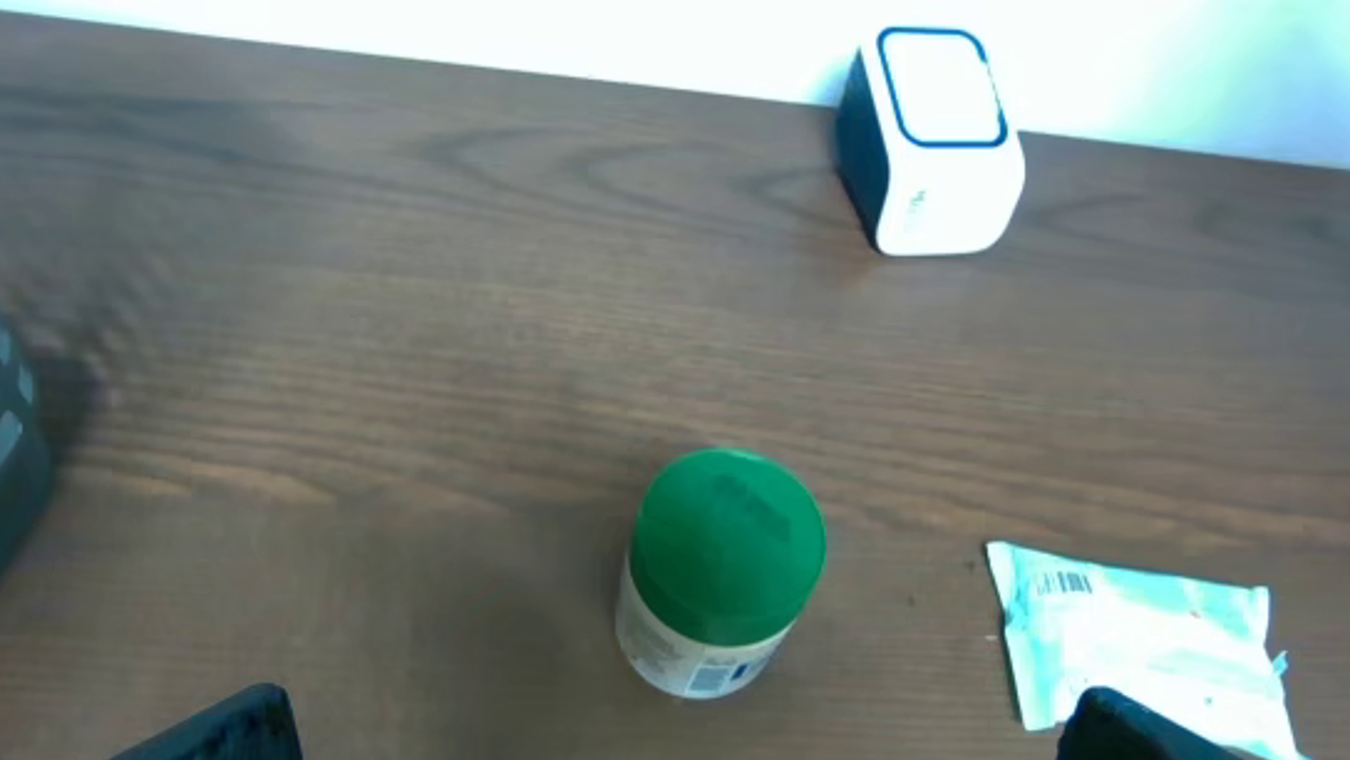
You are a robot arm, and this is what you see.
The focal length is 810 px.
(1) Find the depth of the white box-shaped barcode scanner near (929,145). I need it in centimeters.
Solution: 46
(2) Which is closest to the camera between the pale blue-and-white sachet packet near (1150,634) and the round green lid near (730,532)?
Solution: round green lid
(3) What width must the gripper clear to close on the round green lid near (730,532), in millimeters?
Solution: 63
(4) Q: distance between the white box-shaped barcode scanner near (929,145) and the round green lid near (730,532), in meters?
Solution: 0.30
